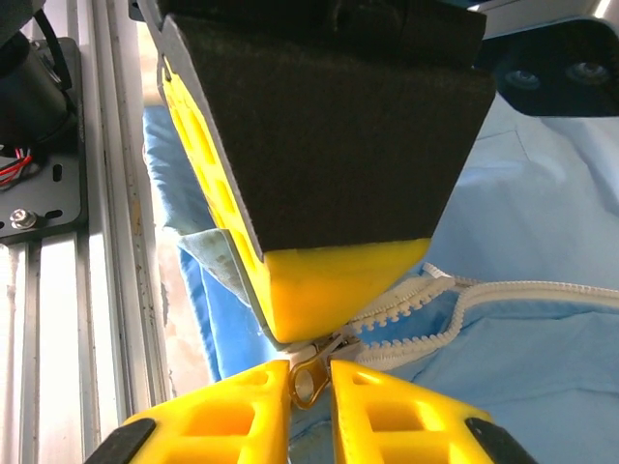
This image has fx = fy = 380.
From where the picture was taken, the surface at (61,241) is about 25 cm away.
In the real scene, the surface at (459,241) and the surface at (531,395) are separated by 9 cm, point to point.
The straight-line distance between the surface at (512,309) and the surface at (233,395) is 16 cm.
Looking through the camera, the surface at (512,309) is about 19 cm away.
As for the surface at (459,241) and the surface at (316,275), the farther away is the surface at (459,241).
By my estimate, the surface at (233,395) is 7 cm from the camera.
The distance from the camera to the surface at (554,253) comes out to 23 cm.
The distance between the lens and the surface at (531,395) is 18 cm.
